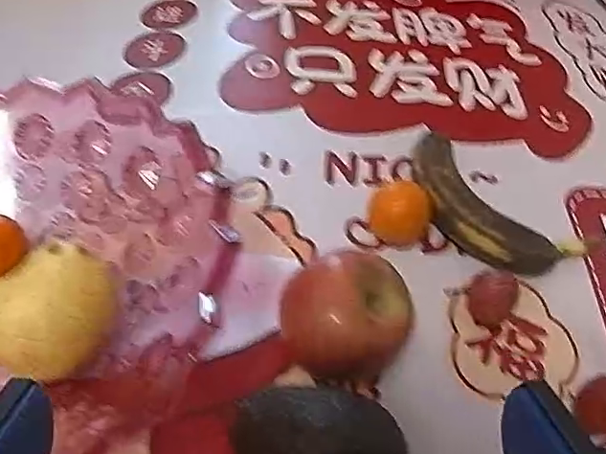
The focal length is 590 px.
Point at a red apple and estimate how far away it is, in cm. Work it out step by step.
Pixel: (346, 311)
Edges: (280, 304), (414, 325)
Size in the image = sqrt((414 - 280)**2 + (325 - 304)**2) = 136 px
True size ~ 6.5 cm
Distance = focal length * true size / size in the image = 590 * 6.5 / 136 = 28.2 cm
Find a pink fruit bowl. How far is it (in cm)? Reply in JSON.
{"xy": [81, 150], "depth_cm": 35.1}
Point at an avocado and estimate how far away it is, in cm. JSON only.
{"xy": [320, 446], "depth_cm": 22.4}
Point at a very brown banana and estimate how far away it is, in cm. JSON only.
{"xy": [476, 213], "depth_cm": 34.0}
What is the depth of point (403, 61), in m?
0.500
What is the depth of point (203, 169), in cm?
30.2
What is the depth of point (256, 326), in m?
0.319
